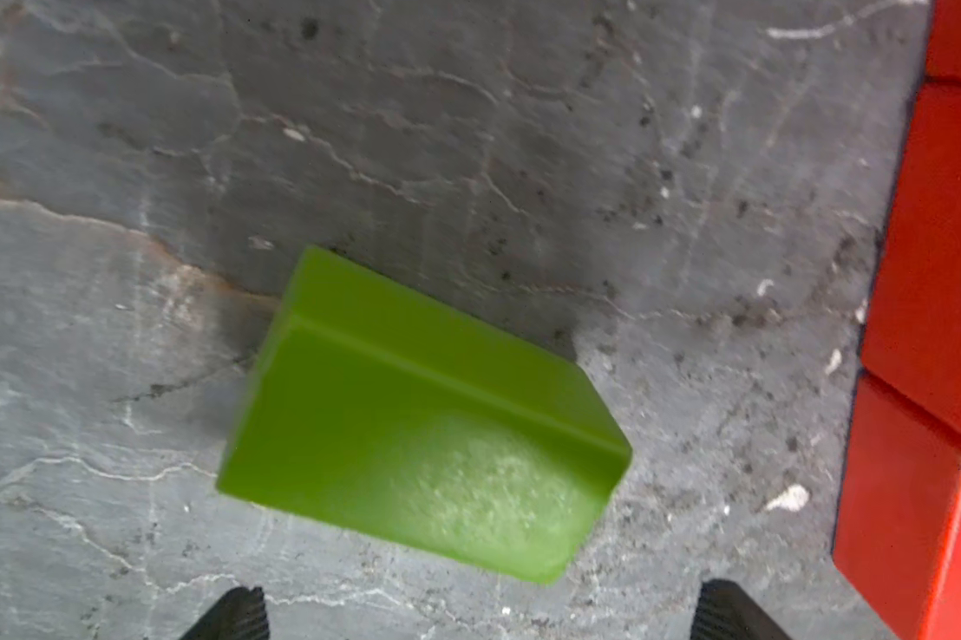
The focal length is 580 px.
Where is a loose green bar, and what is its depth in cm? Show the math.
Pixel: (424, 419)
Opposite edges: (257, 363), (603, 510)
Apparent size = √((603 − 257)² + (510 − 363)²) = 376 px
Real size ≈ 6.0 cm
Distance = focal length × real size ÷ apparent size = 580 × 6.0 ÷ 376 = 9.3 cm
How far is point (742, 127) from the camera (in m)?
0.111
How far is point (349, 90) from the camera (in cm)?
9.6
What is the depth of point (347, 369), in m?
0.081
